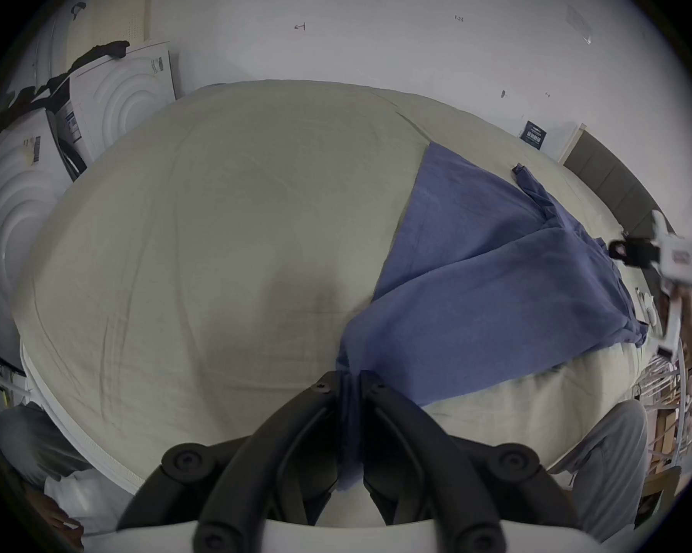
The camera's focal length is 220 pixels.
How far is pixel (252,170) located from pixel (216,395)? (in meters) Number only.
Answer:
0.231
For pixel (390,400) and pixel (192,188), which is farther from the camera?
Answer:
pixel (192,188)
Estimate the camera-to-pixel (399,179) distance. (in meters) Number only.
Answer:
0.242
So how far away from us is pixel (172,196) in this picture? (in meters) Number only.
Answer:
0.192
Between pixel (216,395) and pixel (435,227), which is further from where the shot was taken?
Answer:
pixel (435,227)
